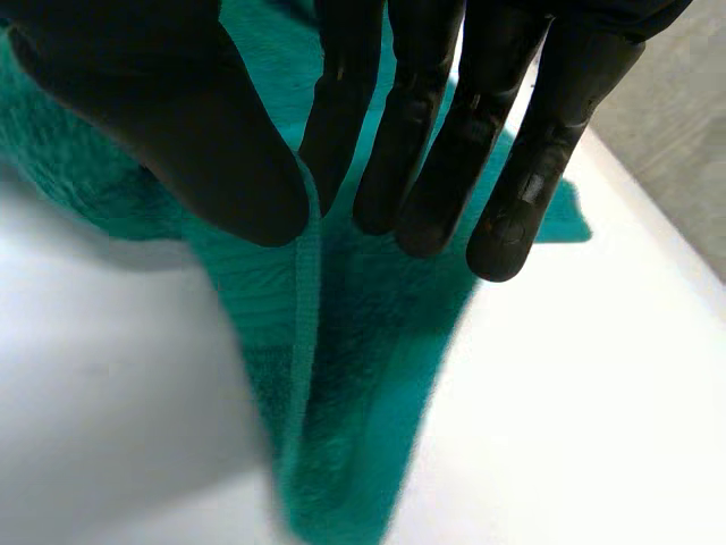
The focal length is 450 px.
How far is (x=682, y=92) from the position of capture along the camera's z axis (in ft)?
2.019

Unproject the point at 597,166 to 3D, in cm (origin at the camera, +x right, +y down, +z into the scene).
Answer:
(30.8, -13.3, 57.5)

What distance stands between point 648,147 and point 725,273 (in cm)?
20.4

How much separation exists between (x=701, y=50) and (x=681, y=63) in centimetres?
2.4

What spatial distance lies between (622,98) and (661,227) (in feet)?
0.757

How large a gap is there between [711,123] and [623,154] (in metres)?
0.110

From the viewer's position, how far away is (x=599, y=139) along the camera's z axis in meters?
0.695

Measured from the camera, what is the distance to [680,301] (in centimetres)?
45.5

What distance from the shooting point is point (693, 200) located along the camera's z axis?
610mm

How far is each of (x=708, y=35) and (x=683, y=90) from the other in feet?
0.226

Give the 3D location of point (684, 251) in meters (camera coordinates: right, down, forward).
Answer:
(0.411, -0.022, 0.559)

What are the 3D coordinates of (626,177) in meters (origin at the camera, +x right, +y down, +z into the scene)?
(0.384, -0.131, 0.636)

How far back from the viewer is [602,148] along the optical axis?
2.174ft

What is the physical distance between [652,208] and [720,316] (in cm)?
18.3

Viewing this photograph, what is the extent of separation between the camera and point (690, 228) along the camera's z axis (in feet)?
2.009

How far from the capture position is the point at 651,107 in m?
0.644

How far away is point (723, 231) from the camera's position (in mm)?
586

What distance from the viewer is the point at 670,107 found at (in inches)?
24.66
